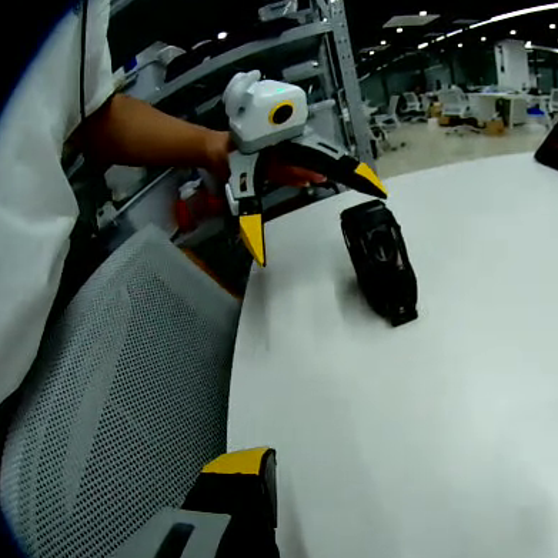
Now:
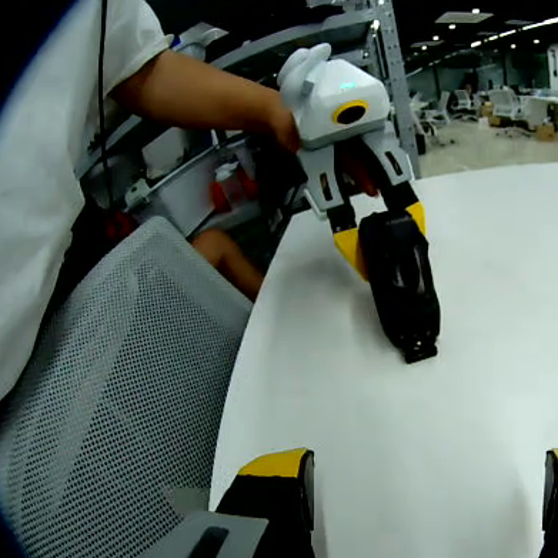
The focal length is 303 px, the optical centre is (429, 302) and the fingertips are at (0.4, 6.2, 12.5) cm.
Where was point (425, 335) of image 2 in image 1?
[407, 301]
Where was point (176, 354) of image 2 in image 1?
[174, 355]
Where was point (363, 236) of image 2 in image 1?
[345, 223]
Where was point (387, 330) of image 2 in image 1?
[371, 302]
